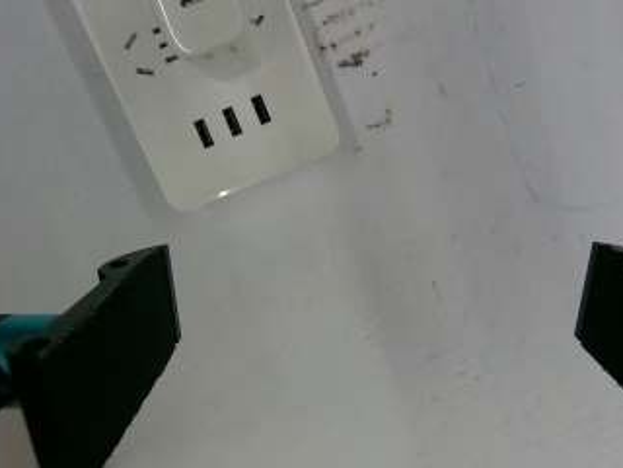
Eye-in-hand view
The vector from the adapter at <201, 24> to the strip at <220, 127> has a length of 0.044 m.
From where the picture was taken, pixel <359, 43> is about 0.208 m away.
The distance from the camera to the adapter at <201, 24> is 0.183 m.
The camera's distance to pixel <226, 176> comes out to 0.195 m.
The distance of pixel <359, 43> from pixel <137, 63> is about 0.103 m.
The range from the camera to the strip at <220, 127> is 0.191 m.
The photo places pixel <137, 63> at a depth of 0.187 m.
